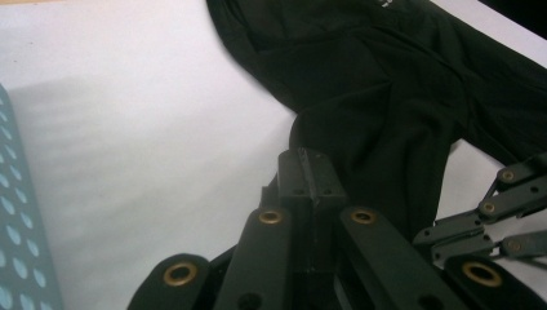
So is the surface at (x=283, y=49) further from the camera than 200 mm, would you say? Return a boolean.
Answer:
true
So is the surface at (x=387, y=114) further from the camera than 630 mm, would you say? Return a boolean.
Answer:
false
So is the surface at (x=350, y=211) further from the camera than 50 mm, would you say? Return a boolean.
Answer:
true
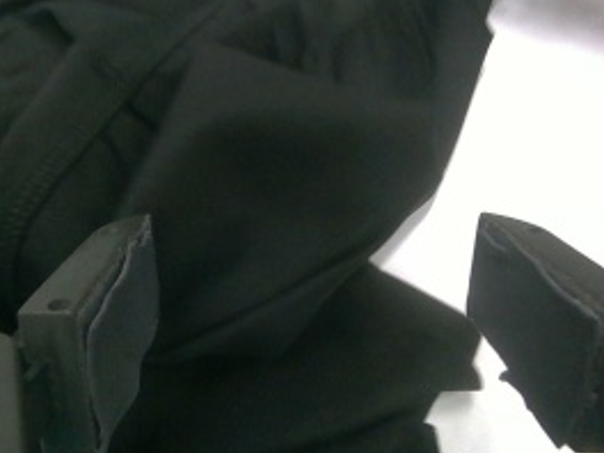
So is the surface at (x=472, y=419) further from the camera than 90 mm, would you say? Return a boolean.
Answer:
true
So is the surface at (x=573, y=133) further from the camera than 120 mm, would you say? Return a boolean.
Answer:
true
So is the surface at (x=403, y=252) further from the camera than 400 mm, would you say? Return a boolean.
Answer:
false
